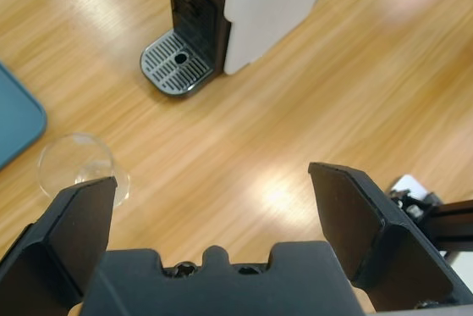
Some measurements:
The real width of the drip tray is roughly 8.3 cm.
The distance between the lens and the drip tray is 32.9 cm.
